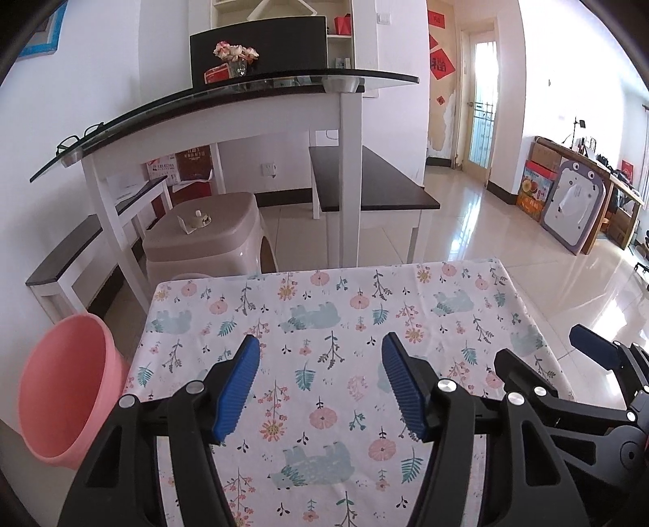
Question: Work out how far the tablecloth at [345, 324] is from the camera's viewpoint.
(A) 0.27 metres
(B) 0.53 metres
Answer: A

Question: Hey, which is nearer the camera, the spot at pixel [274, 187] or the spot at pixel [365, 303]?
(A) the spot at pixel [274, 187]
(B) the spot at pixel [365, 303]
Answer: B

Question: Estimate how far the spot at pixel [185, 441] lies from the tablecloth at [345, 324] in the physical scene.
(A) 0.23 metres
(B) 0.40 metres
Answer: A

Question: Say the depth of the spot at pixel [303, 348].
(A) 0.07 metres
(B) 0.25 metres
(C) 0.13 metres
Answer: B

Question: The spot at pixel [365, 303] from the spot at pixel [303, 348], distance?
(A) 0.09 metres
(B) 0.05 metres
Answer: A

Question: Length of the straight line joining the spot at pixel [491, 246] and the spot at pixel [274, 187]?
(A) 2.65 metres
(B) 1.49 metres
Answer: B

